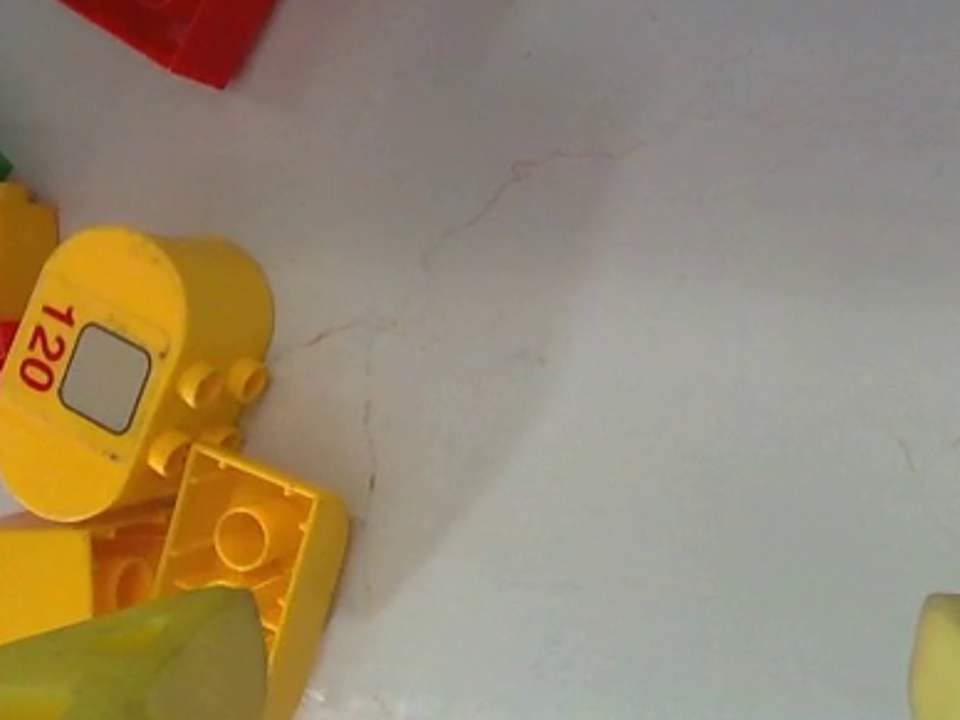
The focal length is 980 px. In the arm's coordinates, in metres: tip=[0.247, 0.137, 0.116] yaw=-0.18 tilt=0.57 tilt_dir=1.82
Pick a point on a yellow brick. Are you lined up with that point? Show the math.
Yellow brick: pixel (251, 552)
Spot straight below the gripper: (719, 485)
Error right in the image ≈ -0.093 m
Error up in the image ≈ -0.016 m
Image right, in the arm's axes = (cos(yaw), sin(yaw)) = (cos(-0.18), sin(-0.18)) = (0.984, -0.179)
Image up, in the arm's axes = (-sin(yaw), cos(yaw)) = (0.179, 0.984)
Move = error right × image right + error up × image up = -0.093 × (0.984, -0.179) + (-0.016) × (0.179, 0.984) = (-0.094, 0.001) m
New position = tip + move = (0.247, 0.137) + (-0.094, 0.001) = (0.153, 0.138) m
Distance to move = √((-0.094)² + 0.001²) = 0.094 m
Lined up (within 0.02 m)? 0.094 ≥ 0.02, so no
